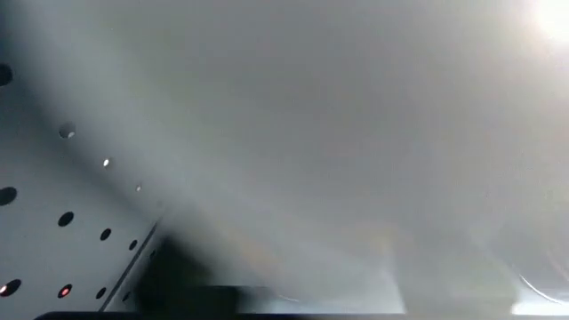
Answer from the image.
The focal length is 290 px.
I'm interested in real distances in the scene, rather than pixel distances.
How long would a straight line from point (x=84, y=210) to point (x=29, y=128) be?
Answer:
3.7cm
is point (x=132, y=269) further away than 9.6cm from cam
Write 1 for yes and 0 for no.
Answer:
1
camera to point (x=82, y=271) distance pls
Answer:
11.4cm
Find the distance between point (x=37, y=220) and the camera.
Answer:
8.8cm
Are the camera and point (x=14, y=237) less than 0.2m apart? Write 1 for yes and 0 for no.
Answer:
1
